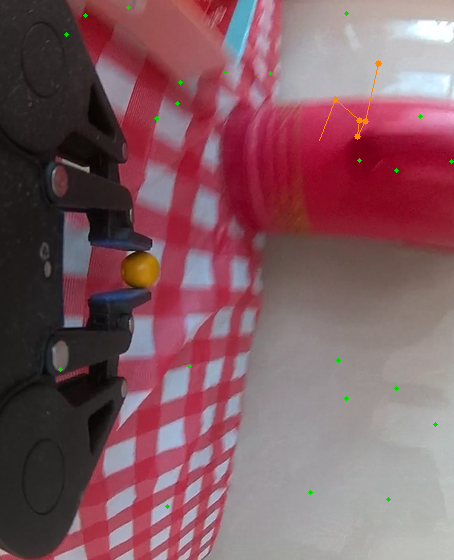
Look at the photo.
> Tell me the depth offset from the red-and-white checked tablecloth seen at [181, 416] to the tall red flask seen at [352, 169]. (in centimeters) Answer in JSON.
{"value_cm": -3.8}
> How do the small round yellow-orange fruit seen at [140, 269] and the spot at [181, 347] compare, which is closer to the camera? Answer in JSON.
{"value": "small round yellow-orange fruit seen at [140, 269]"}
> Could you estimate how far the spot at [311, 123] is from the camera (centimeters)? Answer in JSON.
{"value_cm": 24.1}
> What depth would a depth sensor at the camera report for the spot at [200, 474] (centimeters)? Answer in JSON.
{"value_cm": 30.5}
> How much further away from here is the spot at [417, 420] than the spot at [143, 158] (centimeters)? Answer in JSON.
{"value_cm": 10.7}
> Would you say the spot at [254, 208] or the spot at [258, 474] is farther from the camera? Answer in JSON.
{"value": "spot at [258, 474]"}
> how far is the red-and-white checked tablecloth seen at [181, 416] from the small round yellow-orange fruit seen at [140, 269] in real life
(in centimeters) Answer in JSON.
{"value_cm": 19.6}
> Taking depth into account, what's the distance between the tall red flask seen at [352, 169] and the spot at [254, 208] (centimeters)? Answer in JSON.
{"value_cm": 10.6}
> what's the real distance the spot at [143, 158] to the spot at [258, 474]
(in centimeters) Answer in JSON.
{"value_cm": 45.5}
